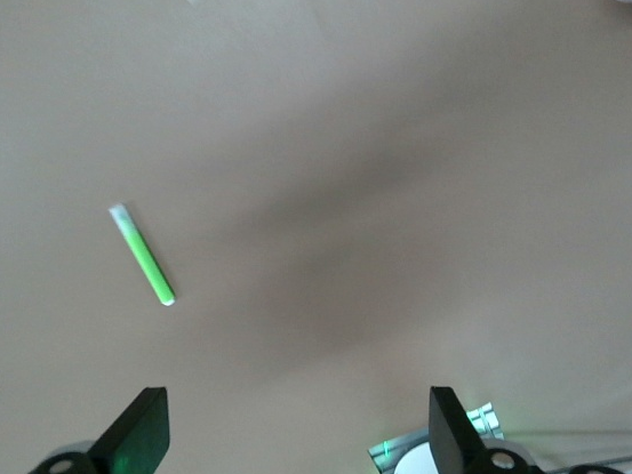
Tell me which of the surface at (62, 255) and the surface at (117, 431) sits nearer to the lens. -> the surface at (117, 431)
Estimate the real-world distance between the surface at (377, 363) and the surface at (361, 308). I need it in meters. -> 0.091 m
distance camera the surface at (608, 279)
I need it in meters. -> 0.552 m
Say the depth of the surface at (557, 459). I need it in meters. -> 0.686 m
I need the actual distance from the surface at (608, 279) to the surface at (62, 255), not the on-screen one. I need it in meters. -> 0.668 m
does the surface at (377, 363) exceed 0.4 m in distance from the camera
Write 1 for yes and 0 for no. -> 1
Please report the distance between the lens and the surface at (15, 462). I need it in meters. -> 0.647 m
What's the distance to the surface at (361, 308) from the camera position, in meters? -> 0.559 m
